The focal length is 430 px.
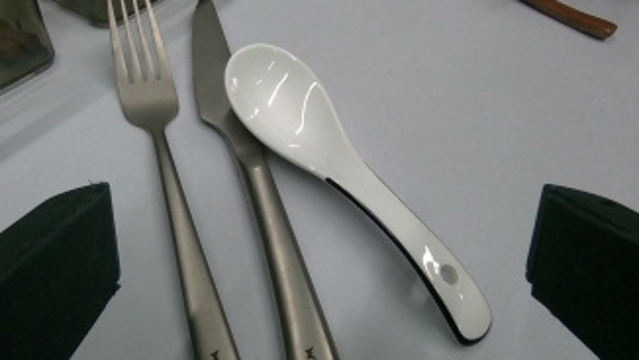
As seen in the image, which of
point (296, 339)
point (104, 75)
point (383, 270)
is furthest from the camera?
point (104, 75)

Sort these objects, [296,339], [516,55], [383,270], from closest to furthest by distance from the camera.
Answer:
1. [296,339]
2. [383,270]
3. [516,55]

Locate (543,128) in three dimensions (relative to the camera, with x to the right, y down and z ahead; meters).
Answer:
(0.107, -0.025, 0.212)

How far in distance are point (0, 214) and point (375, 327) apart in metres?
0.129

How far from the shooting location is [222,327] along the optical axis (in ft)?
0.401

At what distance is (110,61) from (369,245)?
0.473ft

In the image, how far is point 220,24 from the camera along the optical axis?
222 millimetres

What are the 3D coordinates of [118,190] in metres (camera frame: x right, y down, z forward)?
(-0.073, 0.004, 0.149)

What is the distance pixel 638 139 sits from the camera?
0.218 meters

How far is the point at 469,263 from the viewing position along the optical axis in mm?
157

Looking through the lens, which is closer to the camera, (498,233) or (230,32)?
(498,233)

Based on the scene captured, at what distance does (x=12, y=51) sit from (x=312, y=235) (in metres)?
0.142

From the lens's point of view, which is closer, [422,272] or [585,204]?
[585,204]

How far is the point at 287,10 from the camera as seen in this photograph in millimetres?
240

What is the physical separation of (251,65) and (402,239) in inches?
3.56

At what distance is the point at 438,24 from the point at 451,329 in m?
0.185

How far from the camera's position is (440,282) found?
13.7 cm

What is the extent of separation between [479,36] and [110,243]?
0.796 ft

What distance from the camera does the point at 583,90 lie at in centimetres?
23.7

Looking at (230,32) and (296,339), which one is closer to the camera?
(296,339)

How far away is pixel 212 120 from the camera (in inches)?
6.75

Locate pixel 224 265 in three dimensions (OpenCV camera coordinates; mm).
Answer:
(-31, 28, 139)

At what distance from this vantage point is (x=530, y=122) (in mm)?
213
